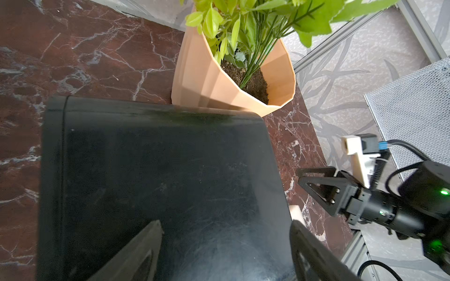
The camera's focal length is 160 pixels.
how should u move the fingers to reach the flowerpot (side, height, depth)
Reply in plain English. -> The move that takes the tool tip to the flowerpot, in its own frame, is 2.7 cm to the left, 5.1 cm up and 16.0 cm forward.
